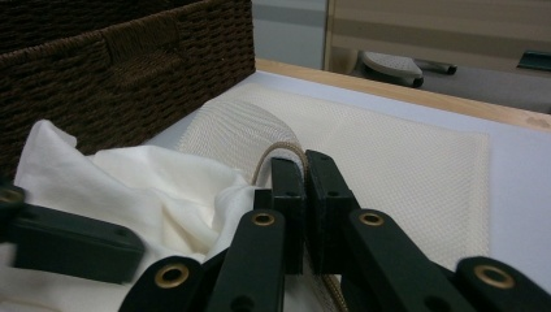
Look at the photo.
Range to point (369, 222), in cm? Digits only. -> 6.9
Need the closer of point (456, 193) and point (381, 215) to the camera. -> point (381, 215)
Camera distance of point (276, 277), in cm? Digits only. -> 5.3
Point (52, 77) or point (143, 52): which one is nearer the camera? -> point (52, 77)
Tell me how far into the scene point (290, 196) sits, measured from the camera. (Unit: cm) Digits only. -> 8.0
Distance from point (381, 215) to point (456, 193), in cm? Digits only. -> 20.7
